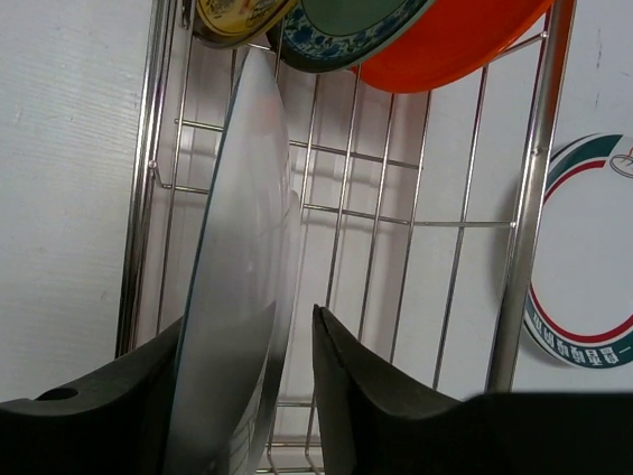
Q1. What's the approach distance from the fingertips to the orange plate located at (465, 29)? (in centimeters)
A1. 13.1 centimeters

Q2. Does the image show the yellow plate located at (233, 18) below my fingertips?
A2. nope

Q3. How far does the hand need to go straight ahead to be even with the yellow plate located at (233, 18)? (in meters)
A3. 0.159 meters

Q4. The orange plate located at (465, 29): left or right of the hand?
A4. right

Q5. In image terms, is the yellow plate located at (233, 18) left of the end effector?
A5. yep

